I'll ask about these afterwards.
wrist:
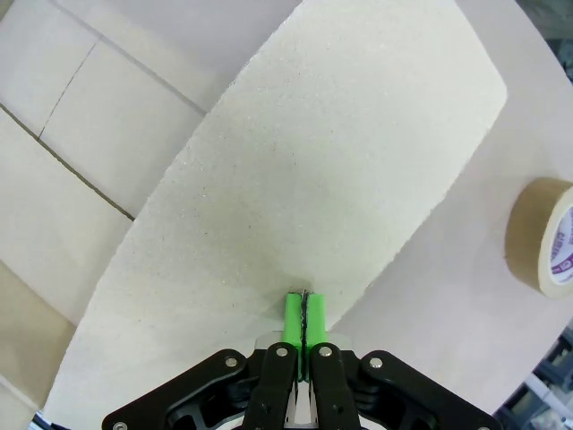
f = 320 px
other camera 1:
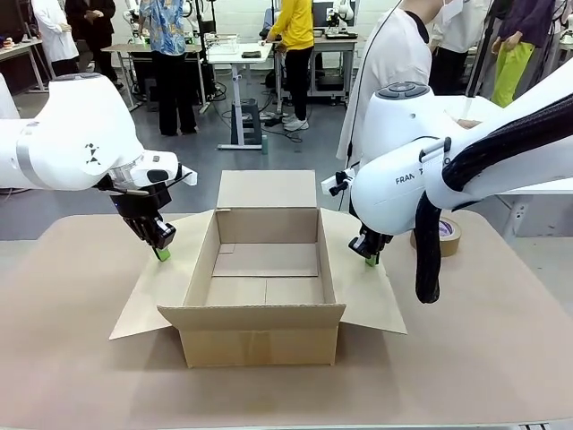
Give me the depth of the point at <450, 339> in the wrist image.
11.1 inches
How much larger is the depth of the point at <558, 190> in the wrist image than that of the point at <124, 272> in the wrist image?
3.5 inches
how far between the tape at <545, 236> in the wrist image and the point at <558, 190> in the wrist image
1.8 inches
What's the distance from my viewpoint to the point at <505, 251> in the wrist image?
10.4 inches
